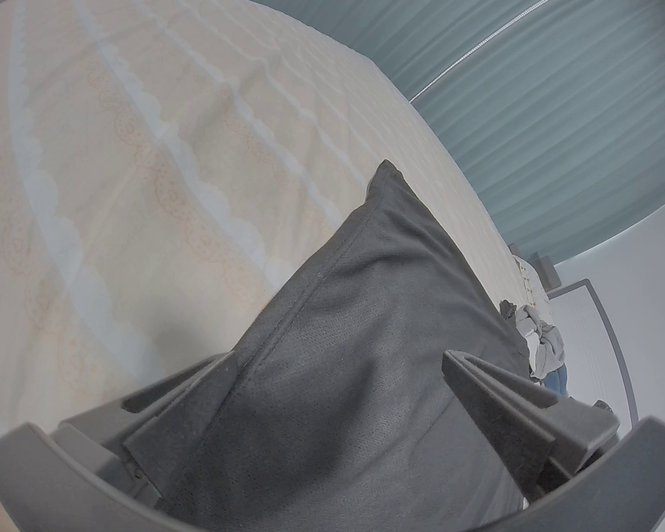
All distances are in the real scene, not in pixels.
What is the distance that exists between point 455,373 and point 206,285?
11.5cm

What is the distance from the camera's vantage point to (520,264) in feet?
3.883

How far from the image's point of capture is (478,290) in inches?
13.22

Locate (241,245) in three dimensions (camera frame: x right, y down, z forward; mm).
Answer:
(-49, -11, 116)

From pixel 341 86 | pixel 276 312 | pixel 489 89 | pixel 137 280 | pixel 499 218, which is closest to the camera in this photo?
pixel 137 280

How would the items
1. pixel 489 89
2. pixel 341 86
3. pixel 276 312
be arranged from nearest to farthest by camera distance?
pixel 276 312
pixel 341 86
pixel 489 89

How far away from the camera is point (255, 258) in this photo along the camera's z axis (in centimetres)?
11.9

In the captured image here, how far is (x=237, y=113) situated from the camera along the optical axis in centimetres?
14.5

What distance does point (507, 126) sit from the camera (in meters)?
1.017

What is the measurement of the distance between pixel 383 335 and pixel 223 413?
0.109 metres

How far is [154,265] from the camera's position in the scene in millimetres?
83

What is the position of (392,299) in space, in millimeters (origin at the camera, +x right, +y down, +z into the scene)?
(47, 26, 173)

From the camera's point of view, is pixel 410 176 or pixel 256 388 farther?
pixel 410 176

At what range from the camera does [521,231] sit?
1391mm

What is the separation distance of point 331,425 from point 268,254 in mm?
98

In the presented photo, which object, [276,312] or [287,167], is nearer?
[276,312]

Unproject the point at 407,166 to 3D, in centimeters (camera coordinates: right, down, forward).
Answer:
(13.1, -17.2, 35.6)

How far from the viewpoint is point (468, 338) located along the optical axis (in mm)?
249

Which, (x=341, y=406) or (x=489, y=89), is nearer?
(x=341, y=406)

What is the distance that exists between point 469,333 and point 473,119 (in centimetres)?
149.2

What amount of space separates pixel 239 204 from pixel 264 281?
49mm

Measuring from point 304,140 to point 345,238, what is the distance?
106mm

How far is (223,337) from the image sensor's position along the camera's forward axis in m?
0.094
